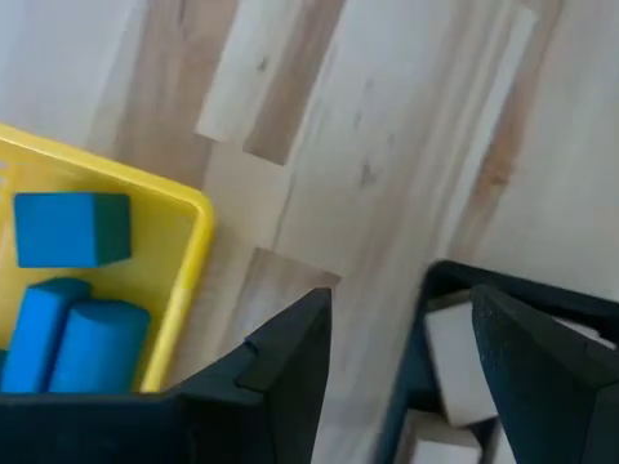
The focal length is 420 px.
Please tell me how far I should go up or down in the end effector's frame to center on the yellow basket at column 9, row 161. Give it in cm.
up: 2.4 centimeters
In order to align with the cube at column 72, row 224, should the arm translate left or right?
left
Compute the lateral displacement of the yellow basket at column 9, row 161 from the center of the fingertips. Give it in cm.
left: 16.9 centimeters
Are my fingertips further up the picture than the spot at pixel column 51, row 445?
yes
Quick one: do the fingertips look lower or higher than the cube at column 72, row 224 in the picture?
lower
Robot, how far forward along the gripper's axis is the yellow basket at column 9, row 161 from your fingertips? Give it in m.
0.085 meters
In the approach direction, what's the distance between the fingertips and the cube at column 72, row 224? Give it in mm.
56 millimeters
